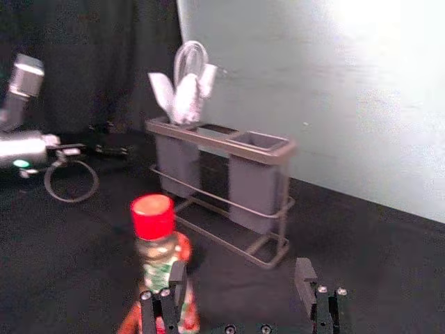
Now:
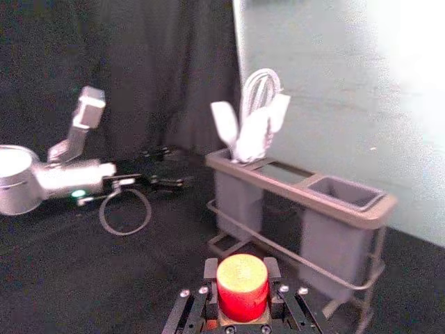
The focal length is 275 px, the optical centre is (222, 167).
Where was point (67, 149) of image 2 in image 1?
[5, 118]
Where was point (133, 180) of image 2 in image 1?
[77, 151]
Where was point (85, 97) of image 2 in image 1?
[21, 65]
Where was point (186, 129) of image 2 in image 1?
[134, 110]
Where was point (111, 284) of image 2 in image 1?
[60, 245]
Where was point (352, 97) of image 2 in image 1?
[286, 77]
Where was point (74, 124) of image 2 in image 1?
[12, 92]
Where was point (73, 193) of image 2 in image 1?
[15, 162]
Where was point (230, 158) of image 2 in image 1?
[168, 123]
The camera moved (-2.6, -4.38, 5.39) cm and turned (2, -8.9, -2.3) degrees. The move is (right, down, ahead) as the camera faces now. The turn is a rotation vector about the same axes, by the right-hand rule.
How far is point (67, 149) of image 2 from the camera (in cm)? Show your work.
Same point in image 1: (5, 118)
Lens distortion: small
Corrected for the turn = (5, 118) rotated by (-2, 8.9, 2.3) degrees = (70, 125)
Parallax in y = 125 - 149 = -24 px
Pixels from centre = 125 - 167 = -42 px
Depth = (focal length × move down - pixels from centre × move ahead) / parallax = (275 × (-4.38) - (-42) × 5.39) / (-24) = (-1204.5 - (-226.38)) / (-24) = -978.12 / (-24) = 40.8 cm
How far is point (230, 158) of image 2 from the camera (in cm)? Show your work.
Same point in image 1: (168, 123)
Lens distortion: small
Corrected for the turn = (168, 123) rotated by (-2, 8.9, 2.3) degrees = (213, 132)
Parallax in y = 132 - 158 = -26 px
Pixels from centre = 132 - 167 = -35 px
Depth = (focal length × move down - pixels from centre × move ahead) / parallax = (275 × (-4.38) - (-35) × 5.39) / (-26) = (-1204.5 - (-188.65)) / (-26) = -1015.85 / (-26) = 39.1 cm
